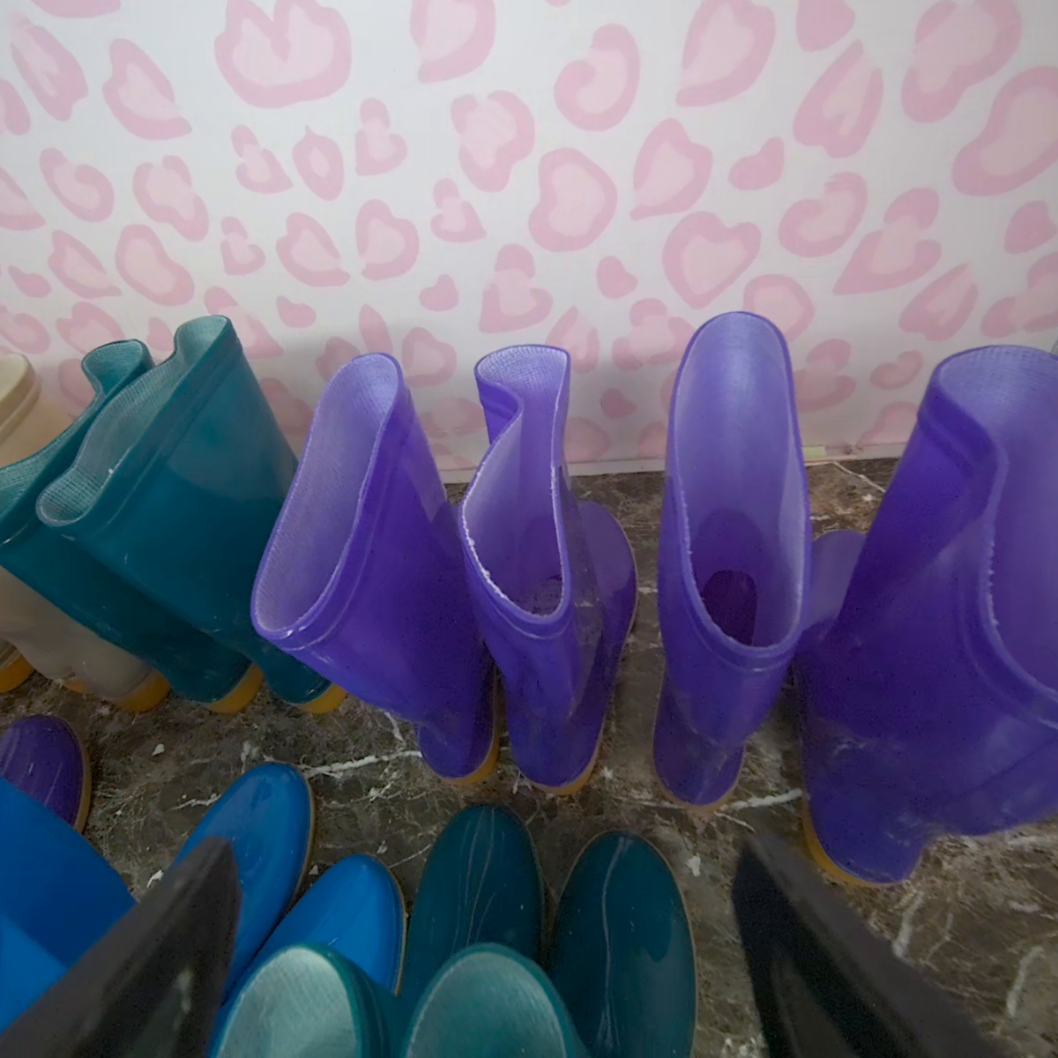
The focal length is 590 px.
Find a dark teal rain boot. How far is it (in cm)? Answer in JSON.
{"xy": [624, 975], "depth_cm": 32.4}
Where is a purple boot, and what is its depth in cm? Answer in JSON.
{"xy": [560, 666], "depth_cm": 25.1}
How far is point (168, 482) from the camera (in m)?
0.34
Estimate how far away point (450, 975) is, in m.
0.15
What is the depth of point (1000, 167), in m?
0.41
